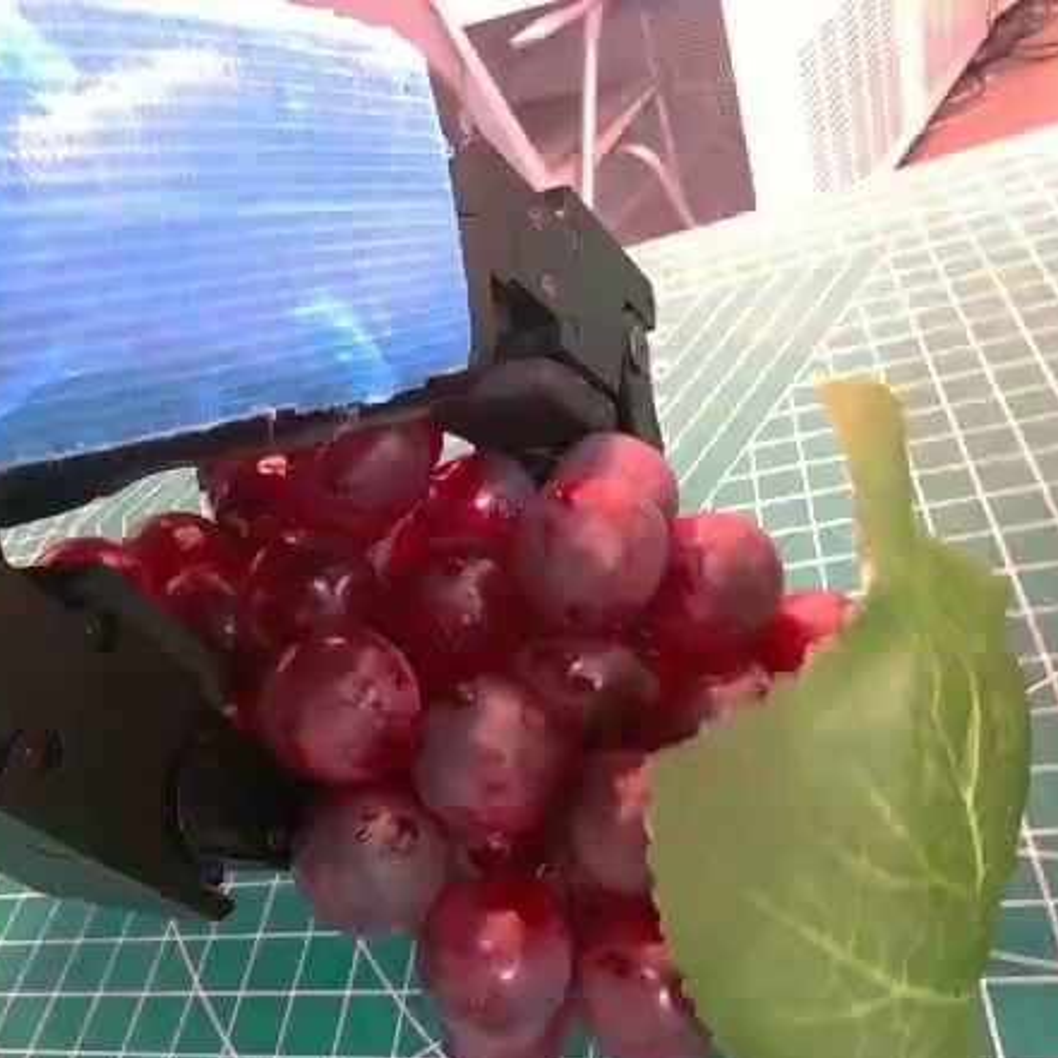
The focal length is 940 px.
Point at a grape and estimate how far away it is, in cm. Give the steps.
Position in the image: (493, 723)
Edges: (440, 706), (541, 819)
Apparent span = √((541 - 440)² + (819 - 706)²) = 152 px
True span ≈ 1.8 cm
Distance from the camera = focal length · true span / apparent span = 940 · 1.8 / 152 = 11.1 cm
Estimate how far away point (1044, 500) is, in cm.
17.0
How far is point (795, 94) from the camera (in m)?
1.860
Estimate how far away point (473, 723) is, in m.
0.109
